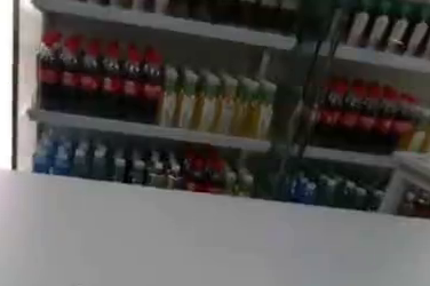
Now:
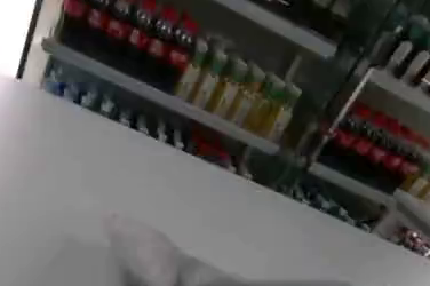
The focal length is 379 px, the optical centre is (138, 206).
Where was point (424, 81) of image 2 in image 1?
[392, 41]
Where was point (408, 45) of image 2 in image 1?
[364, 15]
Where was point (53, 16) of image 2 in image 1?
[31, 84]
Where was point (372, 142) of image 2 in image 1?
[358, 112]
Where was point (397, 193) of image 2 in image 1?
[396, 156]
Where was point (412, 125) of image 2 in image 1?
[393, 84]
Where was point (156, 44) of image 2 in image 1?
[128, 84]
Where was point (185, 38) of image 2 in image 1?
[154, 71]
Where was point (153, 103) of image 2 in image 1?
[142, 137]
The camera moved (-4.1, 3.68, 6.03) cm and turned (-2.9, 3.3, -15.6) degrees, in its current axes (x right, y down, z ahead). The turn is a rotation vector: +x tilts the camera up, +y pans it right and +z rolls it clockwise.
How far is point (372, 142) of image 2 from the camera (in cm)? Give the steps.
In image 1: (358, 112)
Lens distortion: small
Corrected for the turn = (358, 112) rotated by (2.9, -3.3, 15.6) degrees = (351, 154)
Parallax in x = 351 - 372 = -21 px
Pixels from centre = 351 - 138 = 213 px
Depth = (focal length * move right - pixels from centre * move ahead) / parallax = (379 * (-4.1) - 213 * 6.03) / (-21) = (-1553.9 - 1284.39) / (-21) = -2838.29 / (-21) = 135.2 cm
